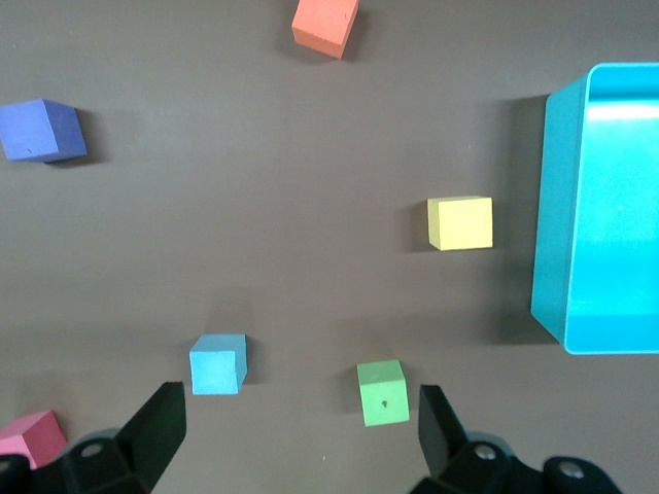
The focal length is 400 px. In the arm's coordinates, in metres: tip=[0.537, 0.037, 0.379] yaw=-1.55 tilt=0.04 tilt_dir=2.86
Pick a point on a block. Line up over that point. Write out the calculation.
Block: pixel (321, 21)
Where the gripper would land: (324, 250)
Gap right in the image: about 0.003 m
Gap up in the image: about 0.271 m
Image right, in the arm's axes = (cos(yaw), sin(yaw)) = (cos(-1.55), sin(-1.55)) = (0.021, -1.000)
Image up, in the arm's axes = (-sin(yaw), cos(yaw)) = (1.000, 0.021)
Move = gap right * image right + gap up * image up = 0.003 * (0.021, -1.000) + 0.271 * (1.000, 0.021) = (0.271, 0.003) m
Target = tip + move = (0.537, 0.037) + (0.271, 0.003) = (0.808, 0.040) m
Distance to move = sqrt(0.271^2 + 0.003^2) = 0.271 m
Lined up already (within 0.02 m)? 0.271 >= 0.02, so no
